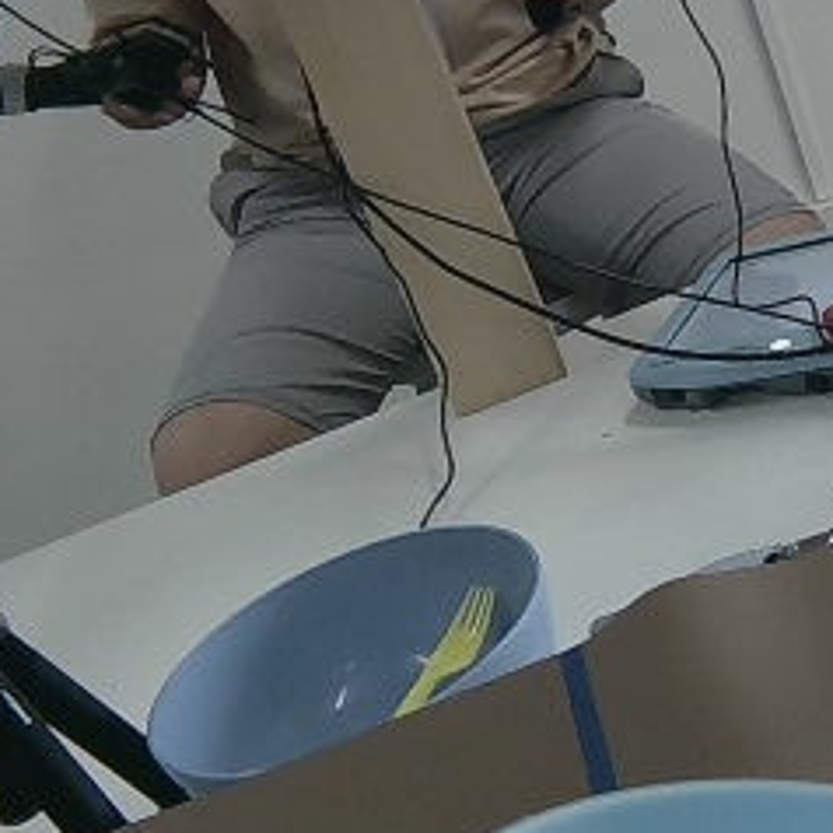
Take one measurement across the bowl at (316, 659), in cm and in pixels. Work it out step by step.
Physical size ≈ 19.5 cm
Edge pixels: (150, 726), (542, 566)
Size in pixels = √((542 - 150)² + (726 - 566)²) = 423 px
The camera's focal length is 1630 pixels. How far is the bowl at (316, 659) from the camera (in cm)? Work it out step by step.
Depth = focal length × physical size / size in pixels = 1630 × 19.5 / 423 = 75.1 cm
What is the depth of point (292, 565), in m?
1.115
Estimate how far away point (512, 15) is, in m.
1.625
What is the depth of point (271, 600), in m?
0.834
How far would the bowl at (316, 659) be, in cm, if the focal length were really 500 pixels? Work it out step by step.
Depth = focal length × physical size / size in pixels = 500 × 19.5 / 423 = 23.0 cm
